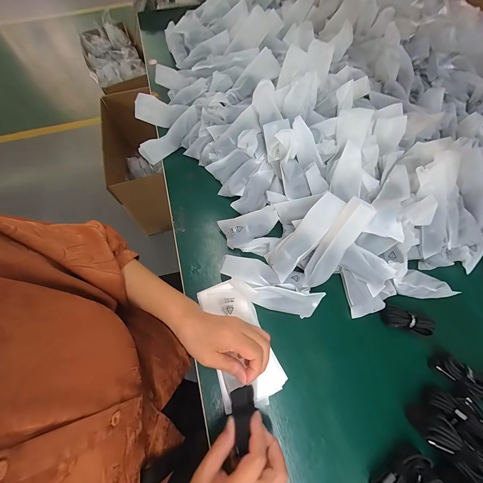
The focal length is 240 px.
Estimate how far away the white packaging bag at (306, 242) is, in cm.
39.4
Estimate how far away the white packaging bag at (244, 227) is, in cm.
43.8
